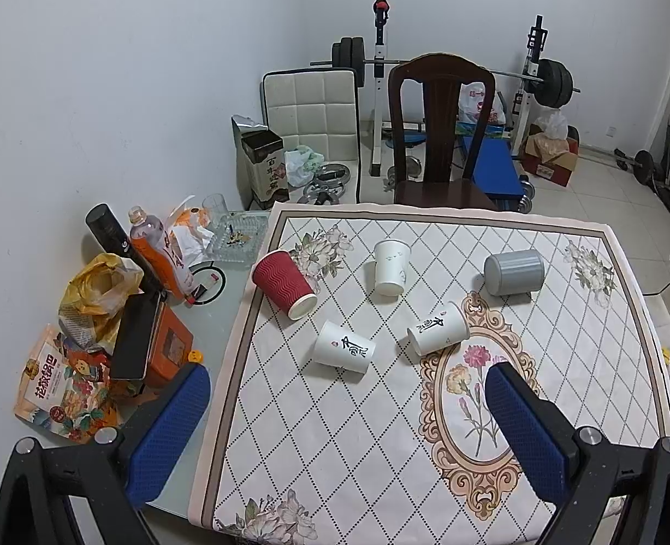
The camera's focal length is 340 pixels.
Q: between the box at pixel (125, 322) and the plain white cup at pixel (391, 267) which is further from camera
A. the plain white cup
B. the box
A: A.
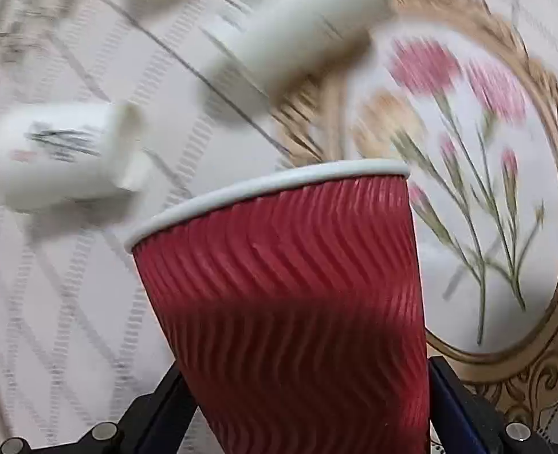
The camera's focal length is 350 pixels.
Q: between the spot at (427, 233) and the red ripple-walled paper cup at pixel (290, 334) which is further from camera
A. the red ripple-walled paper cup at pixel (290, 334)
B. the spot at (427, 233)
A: B.
